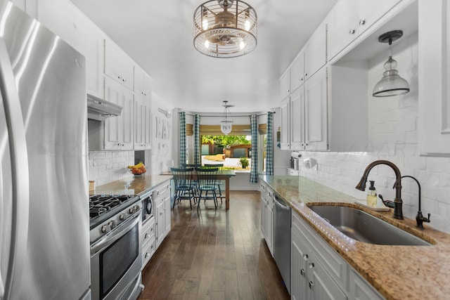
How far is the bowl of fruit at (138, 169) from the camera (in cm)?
322.5
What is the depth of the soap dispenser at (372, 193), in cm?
159.7
